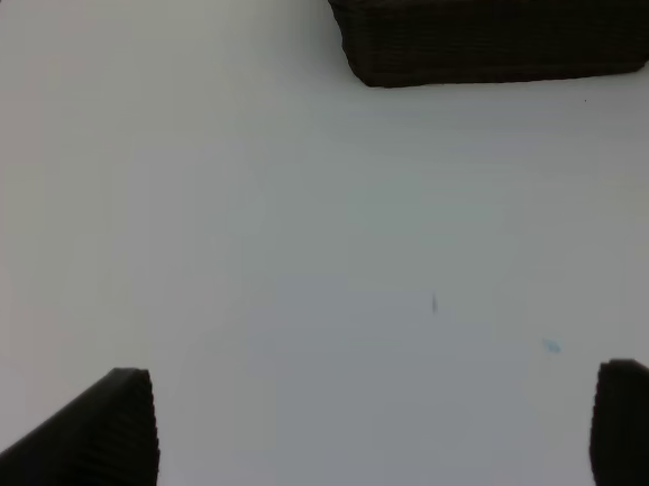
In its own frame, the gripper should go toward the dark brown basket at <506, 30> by 10.7 centimeters right and 0.9 centimeters up.
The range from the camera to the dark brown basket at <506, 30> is 48.6 centimeters.
